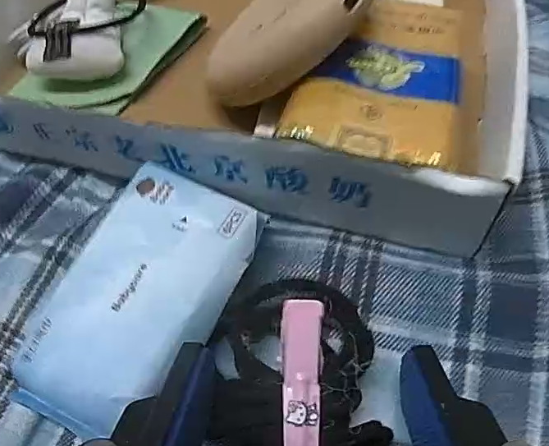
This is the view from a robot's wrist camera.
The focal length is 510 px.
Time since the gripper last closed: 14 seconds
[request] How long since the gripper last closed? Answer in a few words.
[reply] 14 seconds
[request] the point at column 60, row 5 further than 10 cm from cam
(yes/no)
[reply] Yes.
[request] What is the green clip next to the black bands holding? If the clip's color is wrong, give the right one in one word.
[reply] Pink
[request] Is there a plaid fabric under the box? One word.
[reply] Yes
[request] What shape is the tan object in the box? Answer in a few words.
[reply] A smooth, elongated oval
